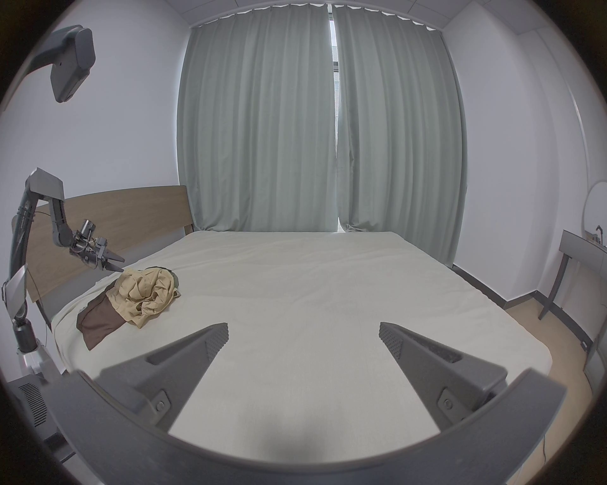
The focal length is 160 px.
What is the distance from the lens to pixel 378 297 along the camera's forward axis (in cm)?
54.7

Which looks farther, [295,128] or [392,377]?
[295,128]

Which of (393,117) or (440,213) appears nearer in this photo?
(393,117)

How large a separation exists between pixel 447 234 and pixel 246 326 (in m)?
1.930

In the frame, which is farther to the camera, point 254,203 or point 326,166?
point 254,203

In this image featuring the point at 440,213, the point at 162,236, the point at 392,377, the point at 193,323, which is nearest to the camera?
the point at 392,377

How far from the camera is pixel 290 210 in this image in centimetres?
145.0

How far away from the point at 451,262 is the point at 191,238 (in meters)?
2.655

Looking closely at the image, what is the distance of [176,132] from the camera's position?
1153 mm

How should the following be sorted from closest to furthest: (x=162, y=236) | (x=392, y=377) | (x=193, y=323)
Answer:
(x=392, y=377) < (x=193, y=323) < (x=162, y=236)

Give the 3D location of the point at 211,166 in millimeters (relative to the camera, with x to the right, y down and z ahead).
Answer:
(-851, -716, 1322)

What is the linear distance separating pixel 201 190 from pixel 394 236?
5.958 feet

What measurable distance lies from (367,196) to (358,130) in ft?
1.843

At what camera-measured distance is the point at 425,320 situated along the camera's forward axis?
0.411 meters

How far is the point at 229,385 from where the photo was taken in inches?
10.20

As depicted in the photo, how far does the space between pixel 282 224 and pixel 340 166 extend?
725 mm

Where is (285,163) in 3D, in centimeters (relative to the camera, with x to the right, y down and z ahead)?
(-14.6, -66.8, 129.6)

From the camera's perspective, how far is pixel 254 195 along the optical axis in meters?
1.403

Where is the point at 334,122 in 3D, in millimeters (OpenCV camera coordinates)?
(258, -1002, 1169)

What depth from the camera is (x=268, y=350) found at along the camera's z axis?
1.180ft

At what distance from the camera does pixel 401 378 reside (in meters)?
0.256

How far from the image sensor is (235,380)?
272mm

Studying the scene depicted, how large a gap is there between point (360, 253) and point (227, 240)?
38.45 inches
